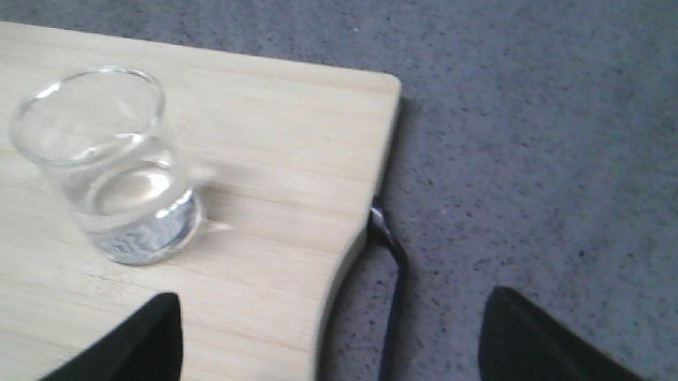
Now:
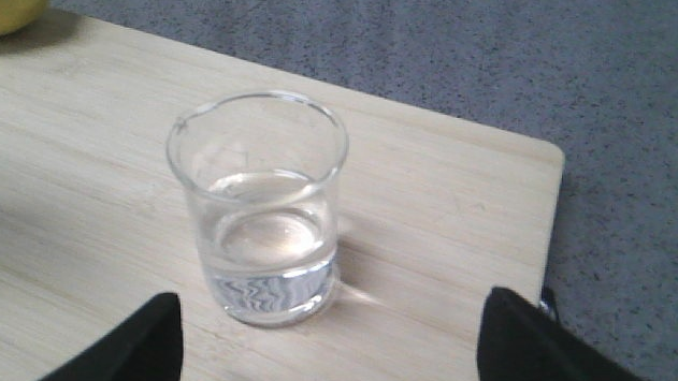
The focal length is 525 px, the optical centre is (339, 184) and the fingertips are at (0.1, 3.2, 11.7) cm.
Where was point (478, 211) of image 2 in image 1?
[324, 143]
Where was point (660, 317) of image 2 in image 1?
[478, 206]
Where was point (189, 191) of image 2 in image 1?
[41, 165]
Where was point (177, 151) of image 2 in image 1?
[21, 134]
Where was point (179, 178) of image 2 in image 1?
[26, 156]
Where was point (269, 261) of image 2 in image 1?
[130, 210]
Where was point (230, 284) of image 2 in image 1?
[104, 235]
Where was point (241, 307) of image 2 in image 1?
[120, 252]
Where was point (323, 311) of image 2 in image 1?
[192, 245]
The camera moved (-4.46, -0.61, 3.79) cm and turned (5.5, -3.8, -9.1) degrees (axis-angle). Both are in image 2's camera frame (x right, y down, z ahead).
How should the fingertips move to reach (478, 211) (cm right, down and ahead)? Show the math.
Same point in image 1: (324, 143)
Lens distortion: small
Without the rotation = (324, 143) rotated by (-5.5, 3.8, 9.1) degrees = (361, 194)
Parallax in x = 361 - 478 = -117 px
Pixels from centre = 361 - 339 = 22 px
Depth = (focal length * move right - pixels from centre * move ahead) / parallax = (525 * (-4.46) - 22 * 3.79) / (-117) = (-2341.5 - 83.38) / (-117) = -2424.88 / (-117) = 20.7 cm
Right of the camera = (x - centre x) * depth / focal length = (478 - 339) * 20.7 / 525 = 5.5 cm
Down from the camera = (y - centre y) * depth / focal length = (211 - 184) * 20.7 / 525 = 1.1 cm
Offset = (right, down, depth) - fingertips = (5.5, 1.1, 20.7) - (0.1, 3.2, 11.7) = (5.4, -2.1, 9.0) cm
Between the fingers? no
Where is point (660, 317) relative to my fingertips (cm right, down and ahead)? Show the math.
Same point in image 1: (478, 206)
Lens distortion: small
Without the rotation = (478, 206) rotated by (-5.5, 3.8, 9.1) degrees = (508, 283)
Parallax in x = 508 - 660 = -152 px
Pixels from centre = 508 - 339 = 169 px
Depth = (focal length * move right - pixels from centre * move ahead) / parallax = (525 * (-4.46) - 169 * 3.79) / (-152) = (-2341.5 - 640.51) / (-152) = -2982.01 / (-152) = 19.6 cm
Right of the camera = (x - centre x) * depth / focal length = (660 - 339) * 19.6 / 525 = 12.0 cm
Down from the camera = (y - centre y) * depth / focal length = (317 - 184) * 19.6 / 525 = 5.0 cm
Offset = (right, down, depth) - fingertips = (12.0, 5.0, 19.6) - (0.1, 3.2, 11.7) = (11.9, 1.8, 7.9) cm
Between the fingers? no
